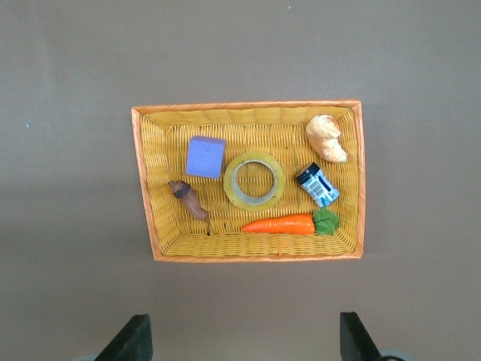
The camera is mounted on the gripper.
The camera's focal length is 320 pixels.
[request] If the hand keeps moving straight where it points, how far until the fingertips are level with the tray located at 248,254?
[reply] 43.3 cm.
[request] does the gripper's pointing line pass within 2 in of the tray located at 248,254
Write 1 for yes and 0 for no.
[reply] 0
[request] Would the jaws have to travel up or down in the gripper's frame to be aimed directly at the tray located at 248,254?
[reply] Down.
